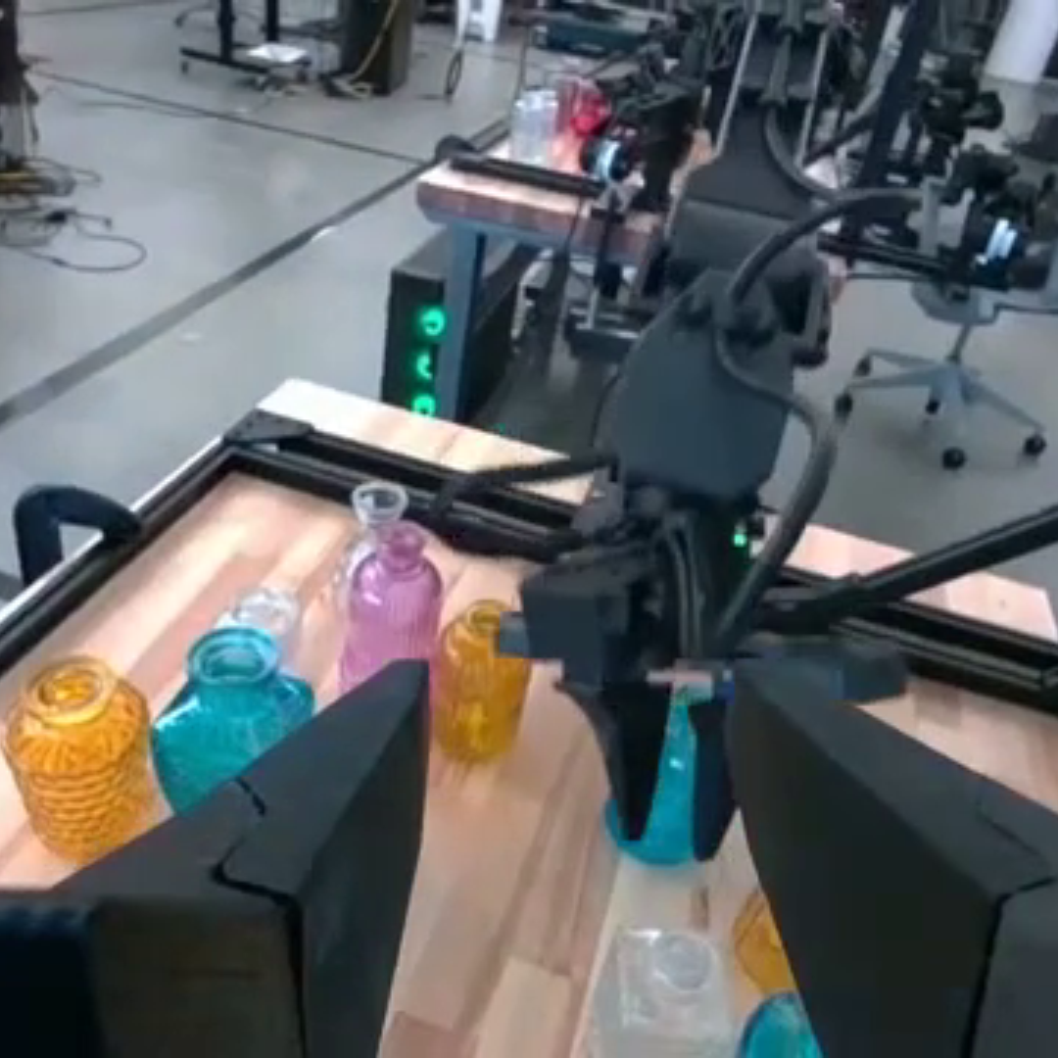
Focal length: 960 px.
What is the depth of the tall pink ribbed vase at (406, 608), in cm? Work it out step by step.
True size ≈ 6.0 cm
Endpoints: (347, 602), (440, 613)
Size in the image = √((440 − 347)² + (613 − 602)²) = 94 px
Depth = focal length × true size / size in the image = 960 × 6.0 / 94 = 61.3 cm
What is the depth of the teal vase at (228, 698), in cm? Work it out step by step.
True size ≈ 8.2 cm
Endpoints: (153, 760), (278, 659)
Size in the image = √((278 − 153)² + (760 − 659)²) = 161 px
Depth = focal length × true size / size in the image = 960 × 8.2 / 161 = 48.9 cm
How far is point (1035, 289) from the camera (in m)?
2.897
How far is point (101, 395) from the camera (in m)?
2.666
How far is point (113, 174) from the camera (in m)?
4.181
